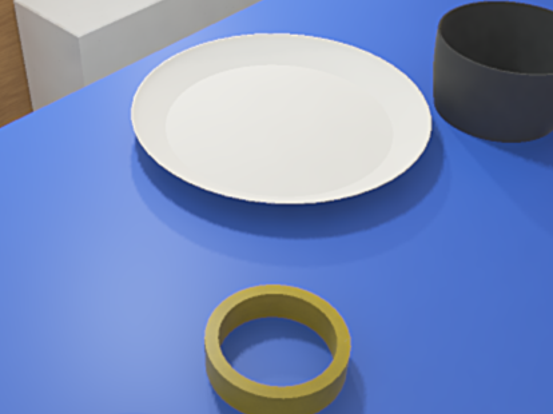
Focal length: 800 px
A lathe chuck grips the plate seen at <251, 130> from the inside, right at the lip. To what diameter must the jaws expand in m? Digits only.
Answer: 0.260
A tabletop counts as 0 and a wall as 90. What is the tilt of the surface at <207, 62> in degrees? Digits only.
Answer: 31
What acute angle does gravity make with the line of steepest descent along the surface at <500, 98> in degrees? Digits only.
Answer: 5
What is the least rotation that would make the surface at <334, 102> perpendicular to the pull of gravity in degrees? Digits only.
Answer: 0
